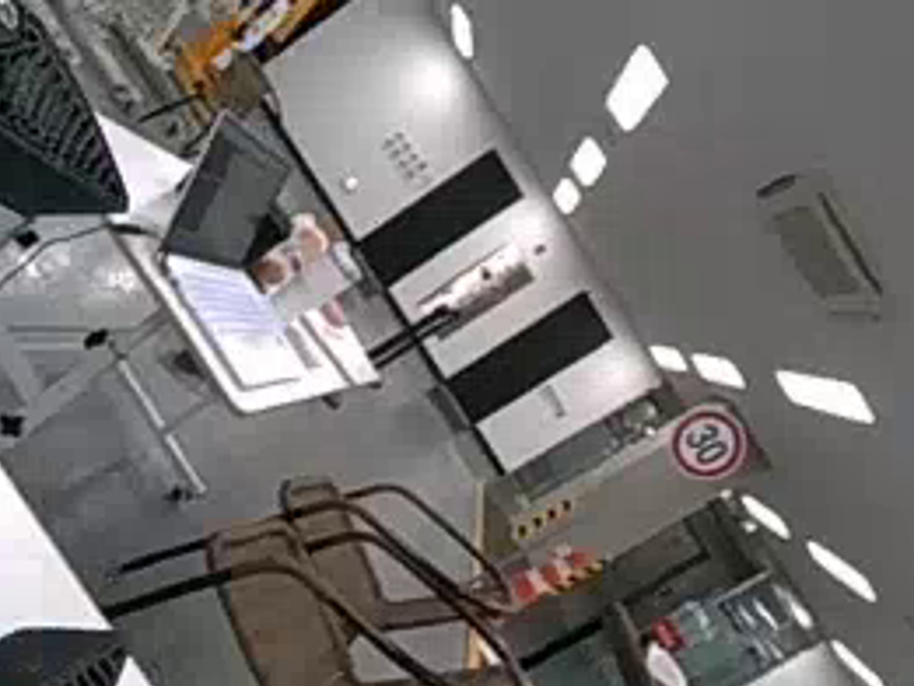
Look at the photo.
How wide is the round red-rimmed sign at pixel column 709, row 442 from the gripper's point of view? (Unit: m)
=> 0.5 meters
